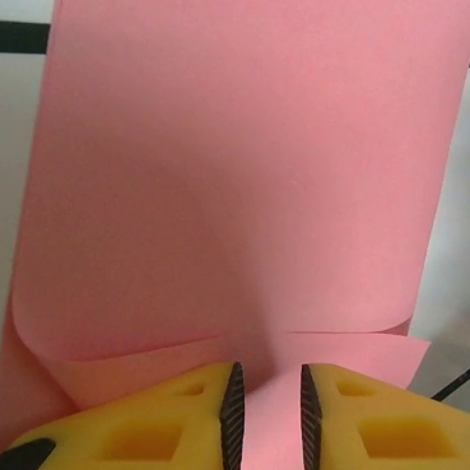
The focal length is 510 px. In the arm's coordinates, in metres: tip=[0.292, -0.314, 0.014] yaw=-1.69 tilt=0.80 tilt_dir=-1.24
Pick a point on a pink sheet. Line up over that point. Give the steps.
Pink sheet: at (259, 52)
Where the gripper would land: (250, 373)
Error right in the picture ≈ 0.002 m
Error up in the picture ≈ 0.061 m
Picture right, in the arm's axes = (cos(yaw), sin(yaw)) = (cos(-1.69), sin(-1.69)) = (-0.119, -0.993)
Picture up, in the arm's axes = (-sin(yaw), cos(yaw)) = (0.993, -0.119)
Move = error right · picture right + error up · picture up = 0.002 · (-0.119, -0.993) + 0.061 · (0.993, -0.119) = (0.060, -0.009) m
Target = tip + move = (0.292, -0.314) + (0.060, -0.009) = (0.352, -0.323) m
Length of the move = √(0.060² + (-0.009)²) = 0.061 m
Lined up before moving (within 0.02 m)? 0.061 ≥ 0.02, so no
